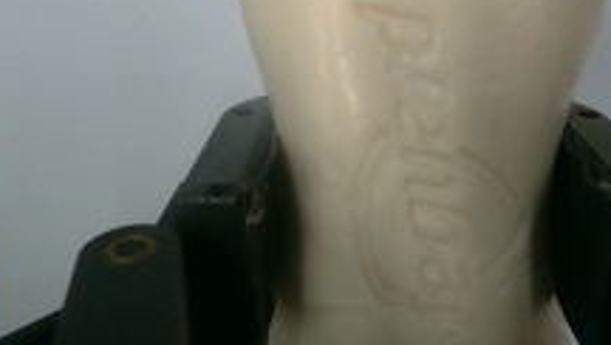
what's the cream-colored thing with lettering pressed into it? looks like a bar of soap
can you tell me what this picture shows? a cream-colored bar that looks like soap, with lettering on its surface, sits between the black jaws of a gripper against a plain pale grey background.
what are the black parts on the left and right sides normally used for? they're used for gripping and holding things.
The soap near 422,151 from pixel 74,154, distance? Roughly 22.4 cm
